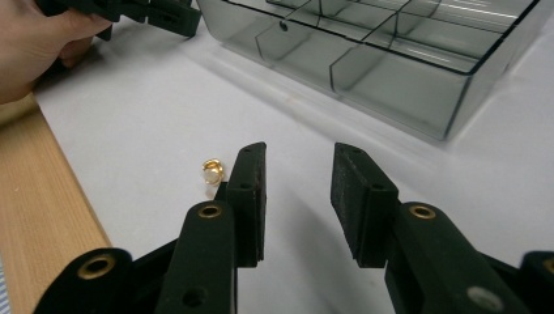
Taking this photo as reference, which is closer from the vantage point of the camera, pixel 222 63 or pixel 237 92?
pixel 237 92

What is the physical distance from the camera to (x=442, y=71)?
0.328 ft

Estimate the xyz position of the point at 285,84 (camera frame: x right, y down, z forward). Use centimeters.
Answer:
(0.6, -4.7, 18.4)

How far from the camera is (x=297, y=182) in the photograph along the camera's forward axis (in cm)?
13.8

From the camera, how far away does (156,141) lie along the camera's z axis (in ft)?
0.58

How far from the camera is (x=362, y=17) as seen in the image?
0.21 meters

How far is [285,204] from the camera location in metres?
0.13

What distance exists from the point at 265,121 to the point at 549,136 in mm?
134

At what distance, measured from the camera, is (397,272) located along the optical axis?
0.217 feet

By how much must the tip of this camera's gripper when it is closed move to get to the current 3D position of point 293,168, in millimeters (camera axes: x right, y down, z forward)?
(0, -1, 31)

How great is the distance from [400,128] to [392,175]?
0.03 m

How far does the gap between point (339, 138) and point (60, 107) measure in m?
0.22

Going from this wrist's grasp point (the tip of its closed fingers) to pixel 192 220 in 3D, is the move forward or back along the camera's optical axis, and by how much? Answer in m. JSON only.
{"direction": "back", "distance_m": 0.047}

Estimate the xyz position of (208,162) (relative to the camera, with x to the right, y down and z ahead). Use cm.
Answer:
(-3.5, 0.3, 14.8)

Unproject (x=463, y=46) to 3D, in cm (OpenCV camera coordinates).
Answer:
(11.1, -6.6, 16.7)

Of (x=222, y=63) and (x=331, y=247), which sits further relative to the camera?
(x=222, y=63)

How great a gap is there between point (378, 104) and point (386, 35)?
0.181ft

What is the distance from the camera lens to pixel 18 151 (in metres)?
0.24

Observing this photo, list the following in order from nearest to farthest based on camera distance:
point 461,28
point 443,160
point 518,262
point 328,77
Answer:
point 518,262, point 443,160, point 328,77, point 461,28

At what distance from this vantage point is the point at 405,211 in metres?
0.07

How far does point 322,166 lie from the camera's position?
140 mm

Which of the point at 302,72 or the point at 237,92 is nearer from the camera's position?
the point at 302,72

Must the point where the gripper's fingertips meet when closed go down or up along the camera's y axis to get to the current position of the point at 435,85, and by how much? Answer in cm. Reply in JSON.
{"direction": "up", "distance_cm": 3.3}

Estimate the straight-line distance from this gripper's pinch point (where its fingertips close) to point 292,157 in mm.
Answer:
36

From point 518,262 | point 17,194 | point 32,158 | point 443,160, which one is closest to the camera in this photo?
point 518,262

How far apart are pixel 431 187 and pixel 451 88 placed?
4.3 centimetres
